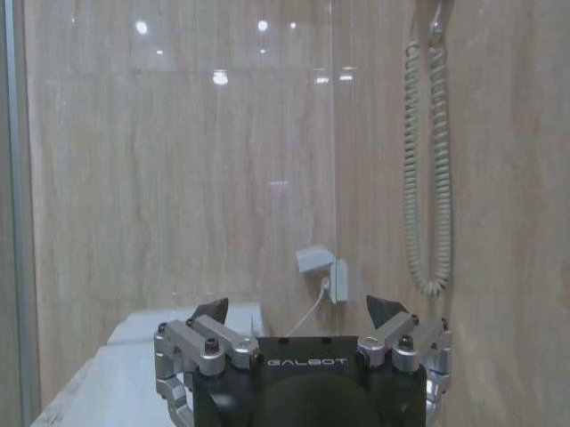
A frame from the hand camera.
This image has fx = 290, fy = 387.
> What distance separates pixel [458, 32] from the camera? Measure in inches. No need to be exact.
14 inches
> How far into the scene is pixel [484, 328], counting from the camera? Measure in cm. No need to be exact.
32 centimetres
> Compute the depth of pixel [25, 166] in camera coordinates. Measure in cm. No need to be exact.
96 centimetres
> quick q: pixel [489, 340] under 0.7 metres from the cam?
Yes
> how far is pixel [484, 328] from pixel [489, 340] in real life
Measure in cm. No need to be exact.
1 centimetre
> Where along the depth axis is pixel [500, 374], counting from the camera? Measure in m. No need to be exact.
0.30 metres
